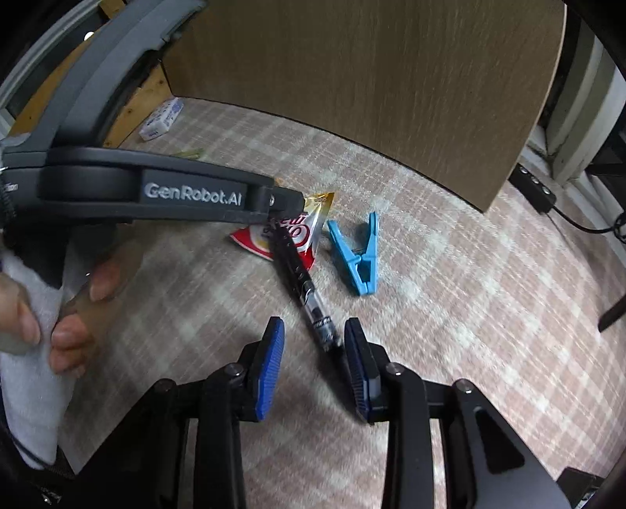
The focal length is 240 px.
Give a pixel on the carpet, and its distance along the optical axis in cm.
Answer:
(469,294), 13.4 cm

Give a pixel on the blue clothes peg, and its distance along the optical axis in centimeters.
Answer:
[360,255], 15.0 centimeters

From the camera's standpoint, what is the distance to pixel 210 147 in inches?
9.28

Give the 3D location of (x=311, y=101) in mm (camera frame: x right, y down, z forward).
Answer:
(-2, -150, 191)

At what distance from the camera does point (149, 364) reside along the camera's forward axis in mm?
154

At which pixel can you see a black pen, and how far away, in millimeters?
(303, 285), 143 millimeters

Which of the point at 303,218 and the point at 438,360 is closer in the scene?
the point at 438,360

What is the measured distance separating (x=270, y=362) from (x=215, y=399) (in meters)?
0.030

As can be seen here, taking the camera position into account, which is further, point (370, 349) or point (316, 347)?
point (316, 347)

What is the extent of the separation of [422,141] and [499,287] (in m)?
0.121

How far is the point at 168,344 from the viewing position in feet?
0.518

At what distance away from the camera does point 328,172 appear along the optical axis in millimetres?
188

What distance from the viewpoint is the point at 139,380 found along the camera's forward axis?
0.490ft

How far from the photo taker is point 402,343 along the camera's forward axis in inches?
5.21

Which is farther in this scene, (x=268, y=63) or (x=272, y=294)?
(x=268, y=63)

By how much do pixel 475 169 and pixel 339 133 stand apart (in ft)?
0.411

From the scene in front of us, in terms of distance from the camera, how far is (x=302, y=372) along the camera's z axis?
0.136 meters

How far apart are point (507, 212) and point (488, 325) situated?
0.097m

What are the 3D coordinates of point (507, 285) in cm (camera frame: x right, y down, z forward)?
(13.8, 1.7, 12.9)

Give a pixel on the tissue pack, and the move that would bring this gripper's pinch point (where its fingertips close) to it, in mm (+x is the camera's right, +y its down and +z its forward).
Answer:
(162, 119), offset (-236, -256, 140)

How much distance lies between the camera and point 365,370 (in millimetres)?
79

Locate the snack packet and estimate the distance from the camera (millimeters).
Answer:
(305, 231), 166 millimeters
